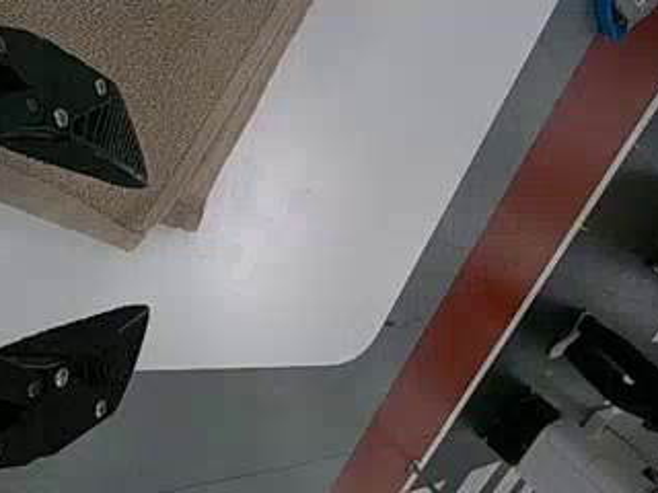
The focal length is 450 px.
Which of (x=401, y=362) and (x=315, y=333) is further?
(x=401, y=362)

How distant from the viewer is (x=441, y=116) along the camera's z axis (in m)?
0.36

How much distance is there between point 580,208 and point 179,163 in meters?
2.77

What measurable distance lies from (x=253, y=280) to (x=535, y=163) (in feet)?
6.65

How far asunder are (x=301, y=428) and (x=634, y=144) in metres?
2.35

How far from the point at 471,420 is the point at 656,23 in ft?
8.33

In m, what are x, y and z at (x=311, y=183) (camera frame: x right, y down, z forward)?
(-0.013, -0.044, 0.316)

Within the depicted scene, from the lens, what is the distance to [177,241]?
0.909 feet

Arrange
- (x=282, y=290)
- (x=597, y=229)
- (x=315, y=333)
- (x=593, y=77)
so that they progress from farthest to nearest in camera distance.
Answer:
(x=597, y=229) > (x=593, y=77) > (x=315, y=333) > (x=282, y=290)

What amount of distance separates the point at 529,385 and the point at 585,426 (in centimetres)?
262.4

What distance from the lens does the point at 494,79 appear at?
1.225 feet

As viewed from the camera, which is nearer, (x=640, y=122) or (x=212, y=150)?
(x=212, y=150)

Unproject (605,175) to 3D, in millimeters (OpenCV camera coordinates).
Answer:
(1525, -393, 2539)

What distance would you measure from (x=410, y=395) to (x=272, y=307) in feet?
7.55

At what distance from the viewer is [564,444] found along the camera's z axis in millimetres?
3669

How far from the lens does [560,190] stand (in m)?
2.31

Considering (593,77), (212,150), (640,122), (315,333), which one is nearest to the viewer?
(212,150)

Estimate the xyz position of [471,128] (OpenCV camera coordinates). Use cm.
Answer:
(12.1, -10.1, 38.6)

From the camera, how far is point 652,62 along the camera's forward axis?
7.343 feet

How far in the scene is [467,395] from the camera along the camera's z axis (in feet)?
9.58

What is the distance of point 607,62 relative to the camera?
2.00m

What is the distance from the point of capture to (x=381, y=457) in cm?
264.3
